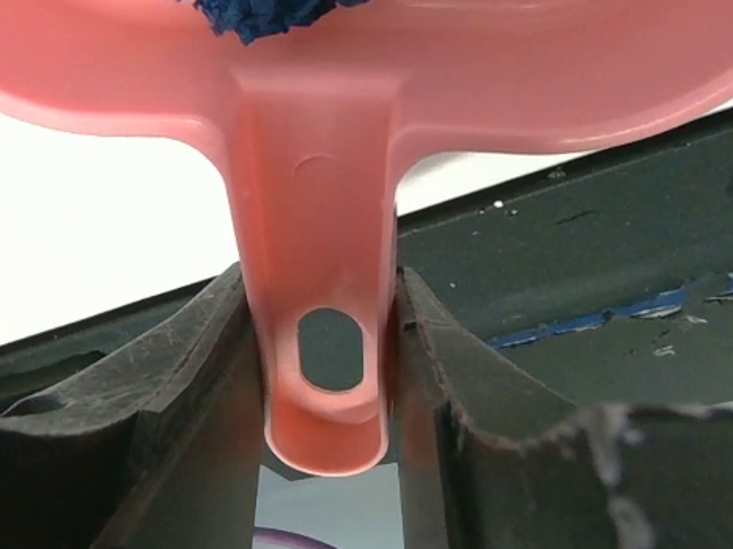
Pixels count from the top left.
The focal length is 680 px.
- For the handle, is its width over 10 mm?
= Yes
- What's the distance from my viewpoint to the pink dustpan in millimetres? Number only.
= 114
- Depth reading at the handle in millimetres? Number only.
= 109
